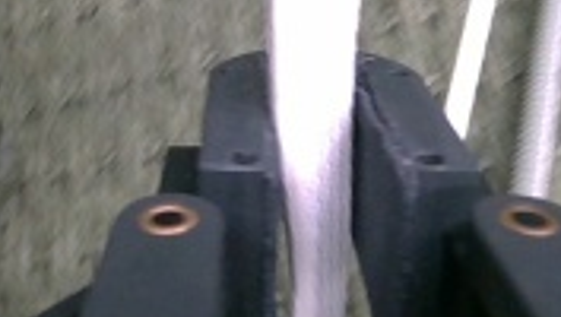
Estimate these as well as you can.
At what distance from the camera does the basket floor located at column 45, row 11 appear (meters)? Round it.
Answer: 0.20 meters
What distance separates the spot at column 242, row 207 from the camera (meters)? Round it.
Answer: 0.08 meters
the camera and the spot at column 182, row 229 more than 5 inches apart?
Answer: no
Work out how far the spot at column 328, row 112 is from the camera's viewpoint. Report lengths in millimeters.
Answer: 91 millimeters
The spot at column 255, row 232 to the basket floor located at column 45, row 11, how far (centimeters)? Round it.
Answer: 14 centimeters
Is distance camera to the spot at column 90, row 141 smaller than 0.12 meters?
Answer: no
